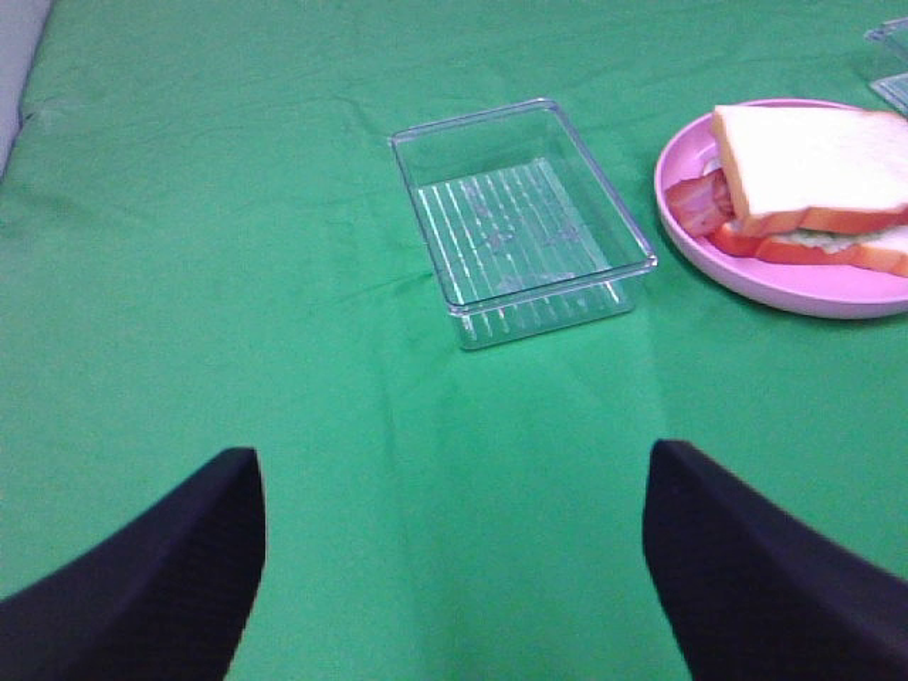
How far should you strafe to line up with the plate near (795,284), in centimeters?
Right 23 centimeters.
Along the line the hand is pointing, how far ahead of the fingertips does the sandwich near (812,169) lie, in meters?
0.36 meters.
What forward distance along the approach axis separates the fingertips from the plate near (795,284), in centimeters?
33 centimeters.
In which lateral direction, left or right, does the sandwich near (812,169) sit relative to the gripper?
Right.
